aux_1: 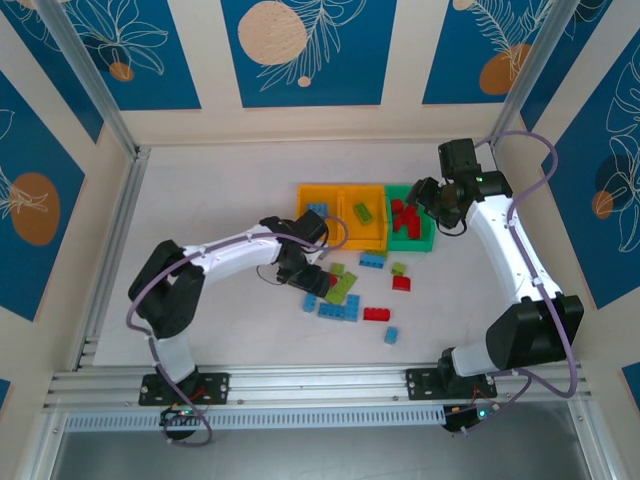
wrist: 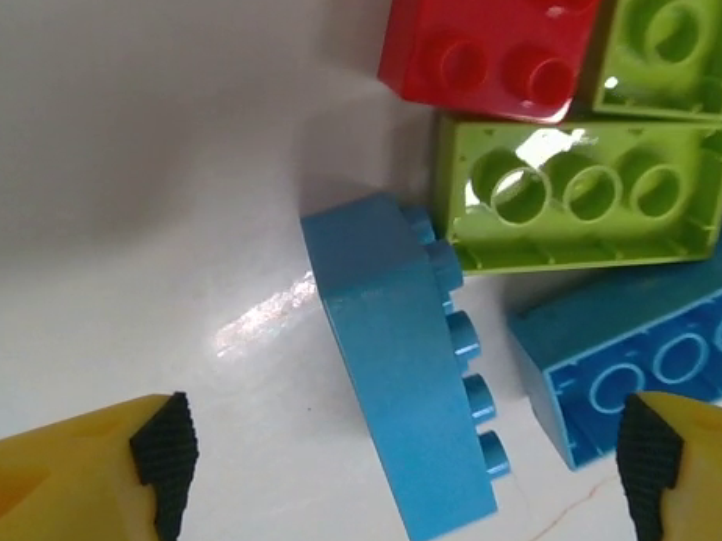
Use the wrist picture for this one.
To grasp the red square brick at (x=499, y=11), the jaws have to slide right.
